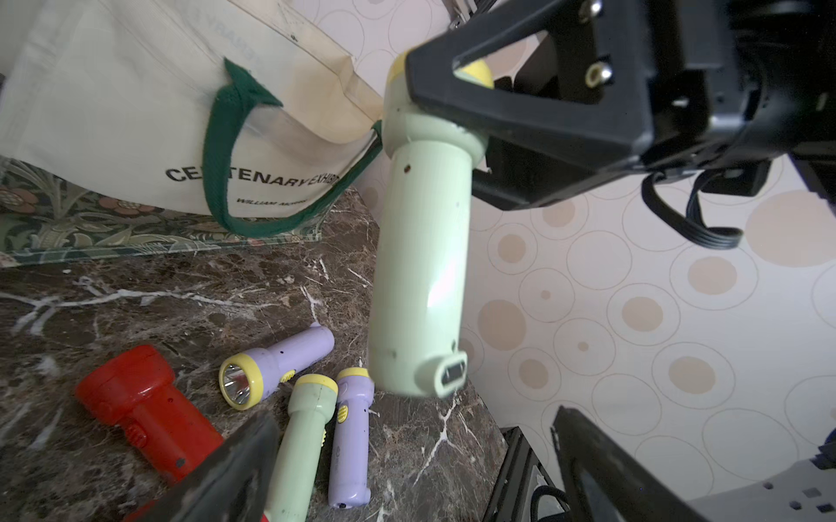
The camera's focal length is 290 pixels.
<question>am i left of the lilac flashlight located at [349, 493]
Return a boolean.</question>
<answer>False</answer>
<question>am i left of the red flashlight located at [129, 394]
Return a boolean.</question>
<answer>False</answer>
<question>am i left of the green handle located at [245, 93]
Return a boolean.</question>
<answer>False</answer>
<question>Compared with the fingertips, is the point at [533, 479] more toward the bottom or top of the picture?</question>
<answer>Bottom.</answer>
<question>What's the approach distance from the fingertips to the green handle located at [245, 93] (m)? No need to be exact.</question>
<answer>0.13 m.</answer>
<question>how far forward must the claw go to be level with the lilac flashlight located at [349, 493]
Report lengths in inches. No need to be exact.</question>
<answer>3 in.</answer>
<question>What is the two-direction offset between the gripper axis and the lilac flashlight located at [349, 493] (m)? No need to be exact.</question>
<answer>Left by 0.06 m and down by 0.21 m.</answer>
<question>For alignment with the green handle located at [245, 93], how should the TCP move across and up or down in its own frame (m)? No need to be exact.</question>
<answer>Left by 0.10 m and up by 0.09 m.</answer>
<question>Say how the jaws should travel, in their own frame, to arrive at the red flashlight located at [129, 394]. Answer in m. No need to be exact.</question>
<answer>Left by 0.19 m, down by 0.07 m and forward by 0.07 m.</answer>
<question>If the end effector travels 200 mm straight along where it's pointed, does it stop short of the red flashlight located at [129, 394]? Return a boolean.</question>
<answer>False</answer>
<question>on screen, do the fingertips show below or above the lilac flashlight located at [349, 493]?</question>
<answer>Above.</answer>
